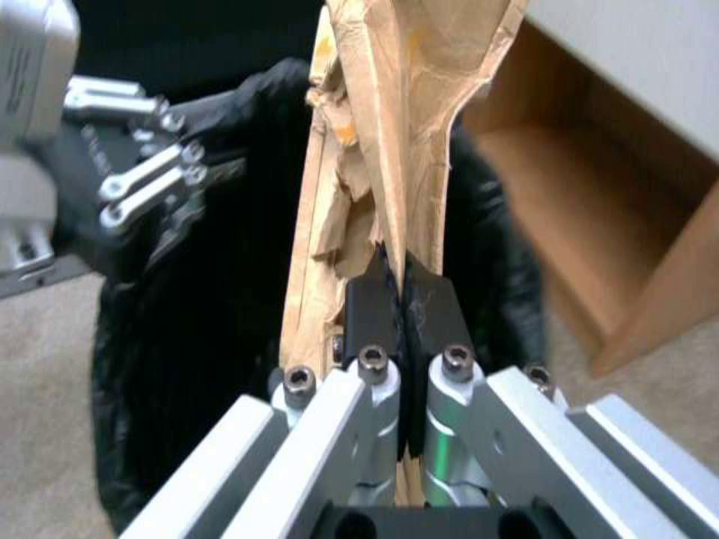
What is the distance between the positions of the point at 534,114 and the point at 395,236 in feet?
2.411

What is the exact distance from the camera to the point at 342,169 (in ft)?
0.527

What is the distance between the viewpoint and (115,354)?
7.50 inches

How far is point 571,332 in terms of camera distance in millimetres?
546

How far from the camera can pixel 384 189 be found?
12.7 cm

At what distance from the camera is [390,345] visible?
0.102 metres

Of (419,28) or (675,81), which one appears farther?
(675,81)

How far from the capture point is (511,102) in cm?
69.9

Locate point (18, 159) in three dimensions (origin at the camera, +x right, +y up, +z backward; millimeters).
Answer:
(-148, 36, -157)

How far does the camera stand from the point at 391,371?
3.77 inches

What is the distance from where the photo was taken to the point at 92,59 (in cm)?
49.0

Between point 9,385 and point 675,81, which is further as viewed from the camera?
point 9,385

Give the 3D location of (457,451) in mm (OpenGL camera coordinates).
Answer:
(25, -36, -95)

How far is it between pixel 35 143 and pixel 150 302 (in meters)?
0.079

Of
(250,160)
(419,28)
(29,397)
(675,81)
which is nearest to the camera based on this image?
(419,28)

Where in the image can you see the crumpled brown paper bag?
(398, 113)

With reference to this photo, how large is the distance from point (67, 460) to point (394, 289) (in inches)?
21.09

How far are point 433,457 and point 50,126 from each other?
0.186 meters
